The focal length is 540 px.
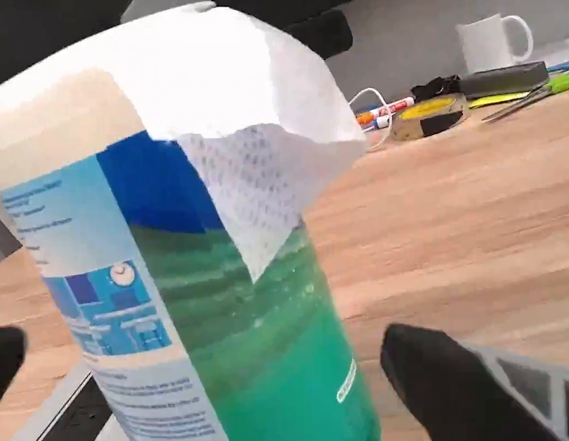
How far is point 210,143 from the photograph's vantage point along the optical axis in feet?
0.49

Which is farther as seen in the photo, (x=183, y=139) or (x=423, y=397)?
(x=183, y=139)

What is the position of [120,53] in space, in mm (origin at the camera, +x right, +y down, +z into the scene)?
(-47, -49, 150)

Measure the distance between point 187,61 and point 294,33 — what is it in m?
0.83

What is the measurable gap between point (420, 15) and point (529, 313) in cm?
82.7

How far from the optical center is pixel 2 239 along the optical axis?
113.0cm

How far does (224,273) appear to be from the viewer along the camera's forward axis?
17.2cm

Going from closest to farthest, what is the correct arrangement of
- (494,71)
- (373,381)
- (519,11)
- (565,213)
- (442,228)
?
1. (373,381)
2. (565,213)
3. (442,228)
4. (494,71)
5. (519,11)

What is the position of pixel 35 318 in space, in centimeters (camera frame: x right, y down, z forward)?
(-29.9, 12.3, 62.0)

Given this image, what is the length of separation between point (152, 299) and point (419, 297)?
9.81 inches

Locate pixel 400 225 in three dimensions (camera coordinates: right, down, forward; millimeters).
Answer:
(108, 5, 501)

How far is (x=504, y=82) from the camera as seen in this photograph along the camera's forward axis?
76.9 cm

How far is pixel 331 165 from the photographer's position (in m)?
0.20

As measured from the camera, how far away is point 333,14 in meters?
0.92

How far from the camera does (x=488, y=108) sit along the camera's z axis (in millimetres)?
753

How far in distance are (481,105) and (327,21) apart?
0.31 metres

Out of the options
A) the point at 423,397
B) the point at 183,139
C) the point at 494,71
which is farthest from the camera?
the point at 494,71

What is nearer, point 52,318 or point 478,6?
point 52,318

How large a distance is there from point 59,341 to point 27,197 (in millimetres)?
413

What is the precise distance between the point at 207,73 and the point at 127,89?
0.088 ft

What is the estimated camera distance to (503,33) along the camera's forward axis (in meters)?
0.89

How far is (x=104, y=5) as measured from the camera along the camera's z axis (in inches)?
37.81

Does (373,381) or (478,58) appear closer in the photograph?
(373,381)
